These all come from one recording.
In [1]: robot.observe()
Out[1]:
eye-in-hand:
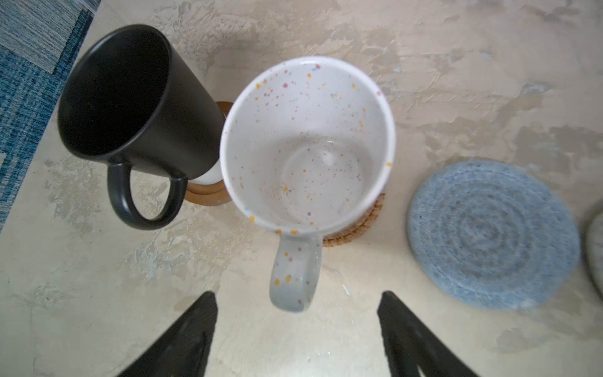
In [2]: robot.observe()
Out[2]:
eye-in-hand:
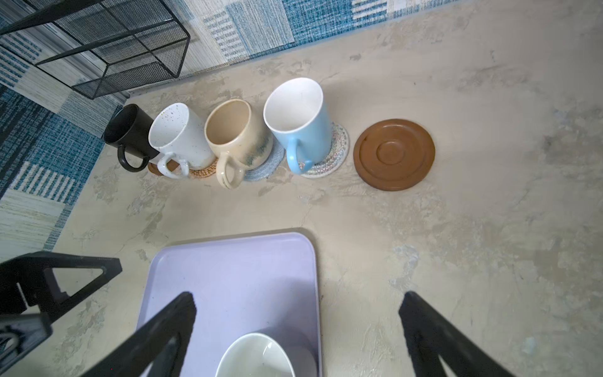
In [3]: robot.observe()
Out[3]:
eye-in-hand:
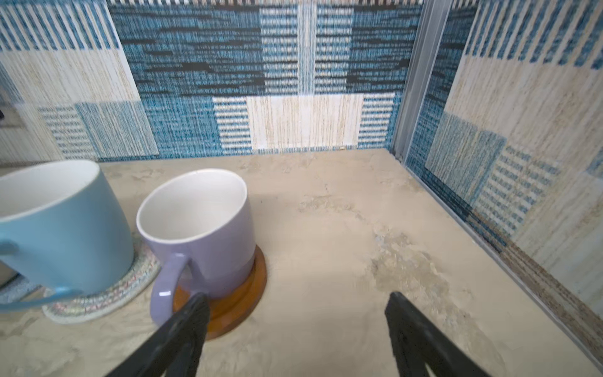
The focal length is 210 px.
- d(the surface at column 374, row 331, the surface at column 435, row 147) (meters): 0.36
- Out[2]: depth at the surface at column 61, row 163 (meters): 0.60
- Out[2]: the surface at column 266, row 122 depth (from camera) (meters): 0.28
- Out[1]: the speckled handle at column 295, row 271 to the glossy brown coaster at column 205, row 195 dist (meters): 0.15
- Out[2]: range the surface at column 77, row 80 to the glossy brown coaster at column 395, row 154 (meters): 0.91
